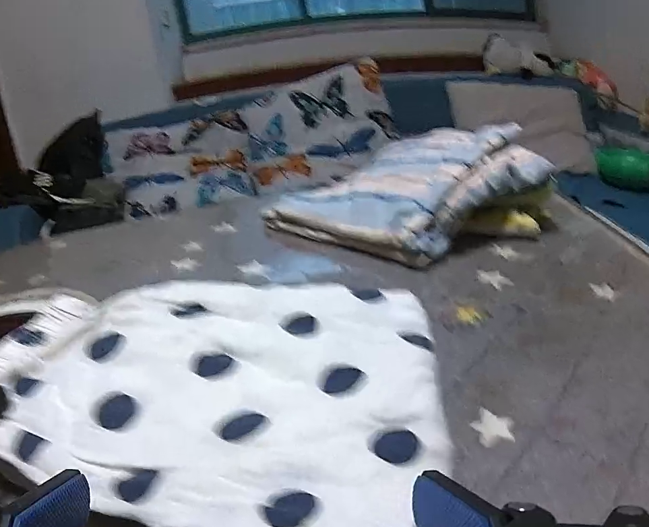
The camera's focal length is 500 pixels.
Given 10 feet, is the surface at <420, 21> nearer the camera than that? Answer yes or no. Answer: Yes.
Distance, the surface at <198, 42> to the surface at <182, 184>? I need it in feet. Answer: 4 feet.
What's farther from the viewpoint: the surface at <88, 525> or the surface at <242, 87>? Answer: The surface at <242, 87>.
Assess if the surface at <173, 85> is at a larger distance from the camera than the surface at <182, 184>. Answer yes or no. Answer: Yes.
